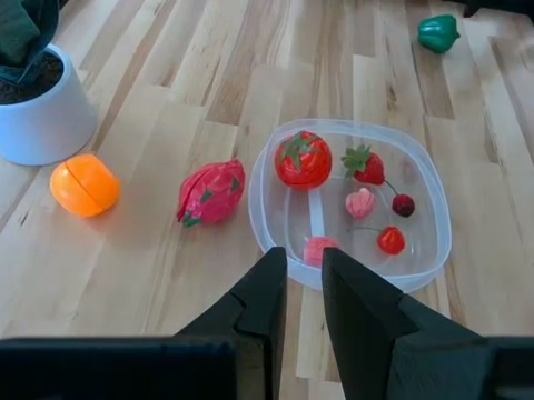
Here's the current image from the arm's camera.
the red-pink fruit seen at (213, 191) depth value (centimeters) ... 31.1
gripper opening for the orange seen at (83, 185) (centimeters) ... 5.4
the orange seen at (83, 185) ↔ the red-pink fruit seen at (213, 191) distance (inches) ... 4.2
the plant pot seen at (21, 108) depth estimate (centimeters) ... 30.5
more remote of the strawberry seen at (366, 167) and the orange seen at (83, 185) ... strawberry
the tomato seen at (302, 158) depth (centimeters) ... 32.9
